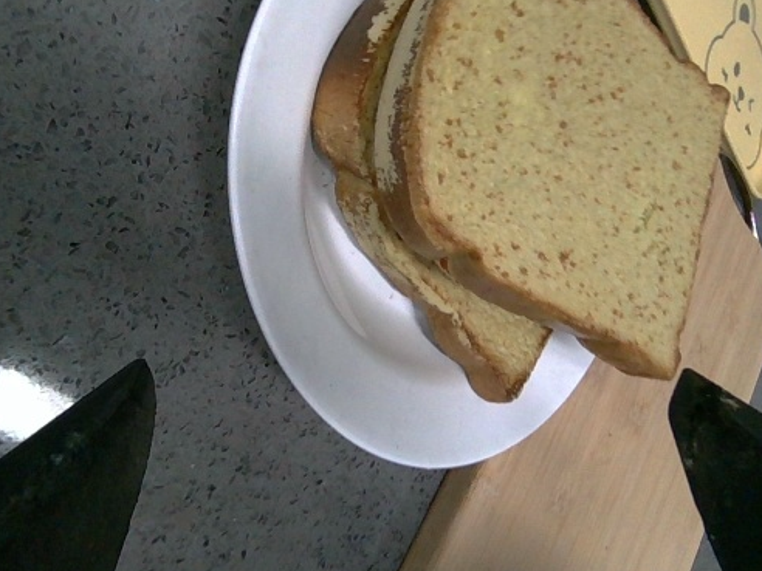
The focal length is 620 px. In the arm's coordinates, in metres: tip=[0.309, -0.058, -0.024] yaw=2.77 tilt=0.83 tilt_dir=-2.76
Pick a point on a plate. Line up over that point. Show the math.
Plate: at (347, 339)
Where the gripper would land: (186, 338)
Offset right in the image ≈ 0.035 m
Offset up in the image ≈ 0.002 m
Image right, in the arm's axes = (cos(yaw), sin(yaw)) = (cos(2.77), sin(2.77)) = (-0.932, 0.363)
Image up, in the arm's axes = (-sin(yaw), cos(yaw)) = (-0.363, -0.932)
Move = offset right × image right + offset up × image up = 0.035 × (-0.932, 0.363) + 0.002 × (-0.363, -0.932) = (-0.033, 0.011) m
Target = tip + move = (0.309, -0.058) + (-0.033, 0.011) = (0.276, -0.047) m
Distance to move = √((-0.033)² + 0.011²) = 0.035 m
Lined up to begin with (within 0.02 m)? 0.035 ≥ 0.02, so no
